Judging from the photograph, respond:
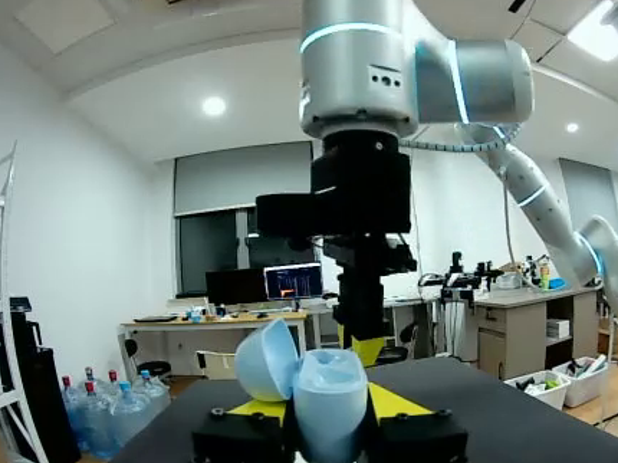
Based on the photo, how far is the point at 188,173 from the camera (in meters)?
3.25

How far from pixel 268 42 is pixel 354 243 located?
193.0cm

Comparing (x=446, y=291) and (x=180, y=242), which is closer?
(x=446, y=291)

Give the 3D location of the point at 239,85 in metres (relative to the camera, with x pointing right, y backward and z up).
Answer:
(-0.544, -2.108, 1.137)

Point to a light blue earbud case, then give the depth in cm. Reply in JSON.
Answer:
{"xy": [331, 407], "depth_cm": 7.5}

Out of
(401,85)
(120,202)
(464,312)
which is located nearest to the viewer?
(401,85)

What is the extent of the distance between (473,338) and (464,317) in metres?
0.20

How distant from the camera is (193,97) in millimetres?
2138

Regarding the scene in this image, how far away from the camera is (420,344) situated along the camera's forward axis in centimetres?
253.2

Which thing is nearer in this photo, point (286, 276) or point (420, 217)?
point (286, 276)

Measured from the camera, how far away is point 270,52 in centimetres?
177.4

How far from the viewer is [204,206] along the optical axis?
318.8 cm

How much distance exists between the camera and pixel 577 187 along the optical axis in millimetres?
2970

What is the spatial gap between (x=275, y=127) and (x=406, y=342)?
7.382ft

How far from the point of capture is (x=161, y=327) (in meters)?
2.15

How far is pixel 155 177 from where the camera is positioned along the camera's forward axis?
3.20 m

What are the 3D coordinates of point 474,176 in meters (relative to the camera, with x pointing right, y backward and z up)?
(1.834, -2.997, 0.674)

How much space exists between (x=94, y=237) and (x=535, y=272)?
384.2cm
